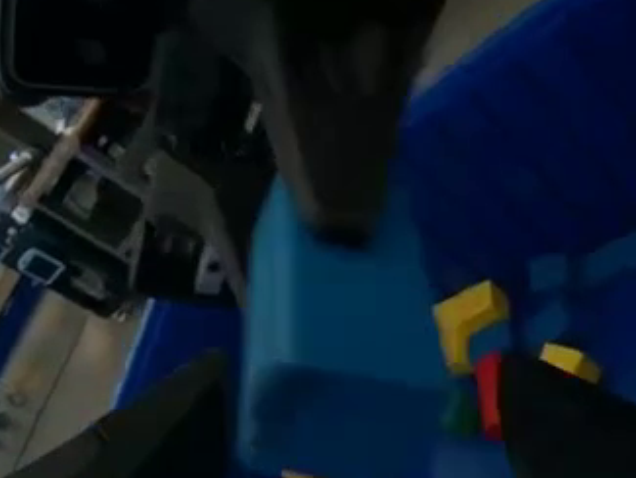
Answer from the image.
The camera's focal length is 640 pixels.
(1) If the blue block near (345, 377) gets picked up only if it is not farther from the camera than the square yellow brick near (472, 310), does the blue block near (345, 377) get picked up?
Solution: Yes.
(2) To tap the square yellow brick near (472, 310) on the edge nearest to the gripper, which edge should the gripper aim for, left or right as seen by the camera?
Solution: Left.
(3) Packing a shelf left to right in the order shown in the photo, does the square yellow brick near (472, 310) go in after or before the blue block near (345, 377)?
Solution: After.
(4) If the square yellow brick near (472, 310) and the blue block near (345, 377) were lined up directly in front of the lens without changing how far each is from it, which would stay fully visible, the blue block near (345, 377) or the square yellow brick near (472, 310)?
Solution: The blue block.
